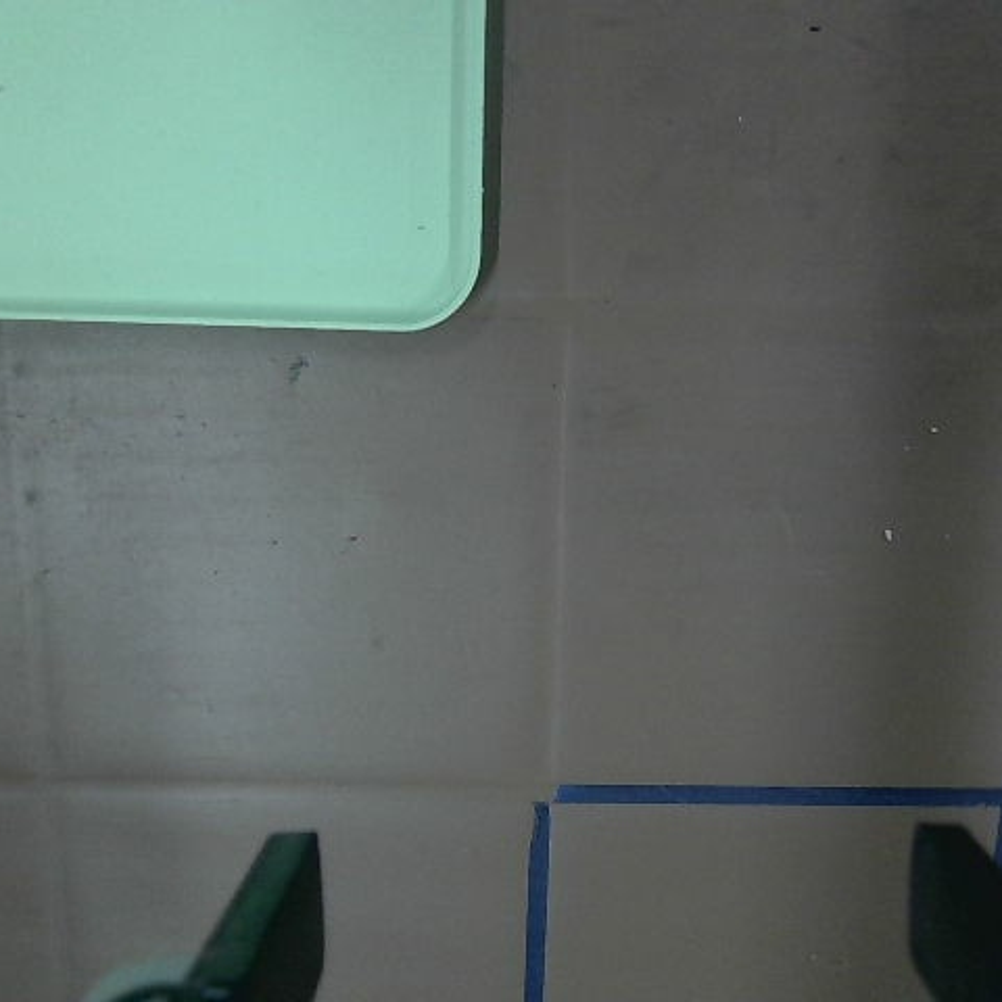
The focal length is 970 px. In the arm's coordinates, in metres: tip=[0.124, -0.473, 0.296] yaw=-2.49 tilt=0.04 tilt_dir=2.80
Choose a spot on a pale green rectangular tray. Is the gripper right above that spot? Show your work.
Pale green rectangular tray: at (170, 161)
Going straight down, the gripper lands at: (556, 543)
Offset right in the image ≈ -0.162 m
Offset up in the image ≈ 0.172 m
Image right, in the arm's axes = (cos(yaw), sin(yaw)) = (cos(-2.49), sin(-2.49)) = (-0.795, -0.606)
Image up, in the arm's axes = (-sin(yaw), cos(yaw)) = (0.606, -0.795)
Move = offset right · image right + offset up · image up = -0.162 · (-0.795, -0.606) + 0.172 · (0.606, -0.795) = (0.233, -0.039) m
New position = tip + move = (0.124, -0.473) + (0.233, -0.039) = (0.357, -0.512) m
Length of the move = √(0.233² + (-0.039)²) = 0.236 m
Lined up (within 0.02 m)? 0.236 ≥ 0.02, so no
